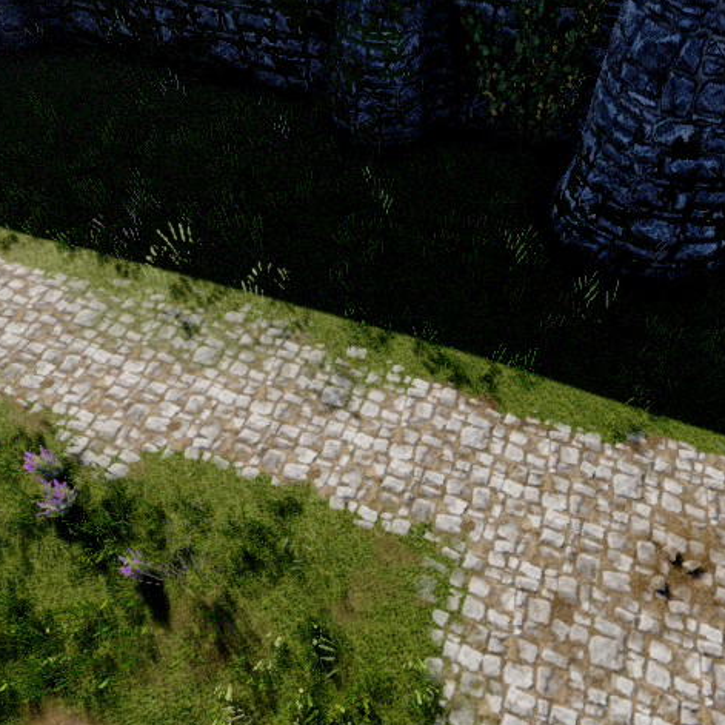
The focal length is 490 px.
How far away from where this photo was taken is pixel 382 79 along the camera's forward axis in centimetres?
1324

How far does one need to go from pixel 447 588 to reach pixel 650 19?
1006 centimetres

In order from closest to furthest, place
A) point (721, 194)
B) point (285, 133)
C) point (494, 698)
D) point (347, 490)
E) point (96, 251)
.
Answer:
point (494, 698) < point (347, 490) < point (721, 194) < point (96, 251) < point (285, 133)

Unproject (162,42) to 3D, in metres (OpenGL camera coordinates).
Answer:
(-6.12, 9.87, -17.34)

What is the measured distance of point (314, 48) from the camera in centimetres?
1533

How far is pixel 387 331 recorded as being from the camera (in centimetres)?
1034

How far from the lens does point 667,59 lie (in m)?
8.45

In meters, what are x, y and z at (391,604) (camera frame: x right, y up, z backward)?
(0.46, -3.70, -7.14)

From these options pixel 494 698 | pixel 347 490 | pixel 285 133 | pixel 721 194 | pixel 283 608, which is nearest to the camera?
pixel 494 698

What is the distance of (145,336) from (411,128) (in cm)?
901

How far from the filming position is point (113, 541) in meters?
7.92

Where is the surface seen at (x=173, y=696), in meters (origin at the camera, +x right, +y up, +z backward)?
(-2.60, -4.65, -6.66)

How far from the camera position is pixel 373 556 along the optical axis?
7579 millimetres

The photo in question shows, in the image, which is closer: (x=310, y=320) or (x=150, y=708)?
(x=150, y=708)

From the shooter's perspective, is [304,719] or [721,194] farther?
[721,194]

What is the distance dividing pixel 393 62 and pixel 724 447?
11607mm

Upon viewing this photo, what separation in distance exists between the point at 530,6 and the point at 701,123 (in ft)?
18.9

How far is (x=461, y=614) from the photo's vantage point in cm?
697

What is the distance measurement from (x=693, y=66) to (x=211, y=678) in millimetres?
12183

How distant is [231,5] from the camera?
50.7 feet

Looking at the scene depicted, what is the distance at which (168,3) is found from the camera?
53.4 ft

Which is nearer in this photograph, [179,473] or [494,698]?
[494,698]

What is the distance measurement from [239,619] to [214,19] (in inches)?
647
